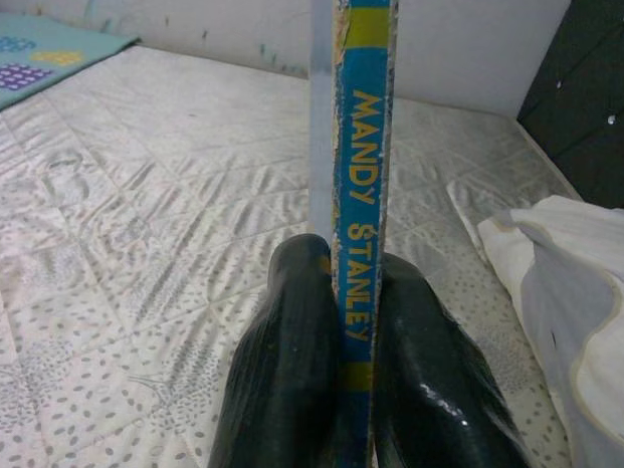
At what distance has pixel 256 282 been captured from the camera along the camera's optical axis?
0.559m

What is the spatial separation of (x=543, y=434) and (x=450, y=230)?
14.65 inches

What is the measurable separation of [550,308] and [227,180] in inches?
21.73

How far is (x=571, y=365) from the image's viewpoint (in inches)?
16.58

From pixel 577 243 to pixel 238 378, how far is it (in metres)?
0.581

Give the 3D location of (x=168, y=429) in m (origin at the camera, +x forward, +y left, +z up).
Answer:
(0.390, 0.138, -0.188)

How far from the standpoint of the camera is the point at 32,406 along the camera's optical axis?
1.274 ft

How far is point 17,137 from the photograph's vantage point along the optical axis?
2.523 ft

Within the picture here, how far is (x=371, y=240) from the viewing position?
67mm

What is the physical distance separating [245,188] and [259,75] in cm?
61.7

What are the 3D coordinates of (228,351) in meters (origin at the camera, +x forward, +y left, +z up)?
(0.467, 0.096, -0.135)

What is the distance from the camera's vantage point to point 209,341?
47.3cm

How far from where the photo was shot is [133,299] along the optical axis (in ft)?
1.653

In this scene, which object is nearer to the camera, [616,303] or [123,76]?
[616,303]

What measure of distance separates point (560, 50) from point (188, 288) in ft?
3.759

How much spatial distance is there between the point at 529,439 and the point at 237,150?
69.3 centimetres

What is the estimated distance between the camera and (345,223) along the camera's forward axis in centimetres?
6.7

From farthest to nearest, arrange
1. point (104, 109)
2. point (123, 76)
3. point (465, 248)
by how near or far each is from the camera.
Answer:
point (123, 76)
point (104, 109)
point (465, 248)

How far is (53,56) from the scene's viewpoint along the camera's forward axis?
108.8 cm

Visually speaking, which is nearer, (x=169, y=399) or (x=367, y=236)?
(x=367, y=236)

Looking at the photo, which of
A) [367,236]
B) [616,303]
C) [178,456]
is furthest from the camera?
[616,303]

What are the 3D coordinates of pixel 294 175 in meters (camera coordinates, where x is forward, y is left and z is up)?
(0.802, 0.034, 0.116)
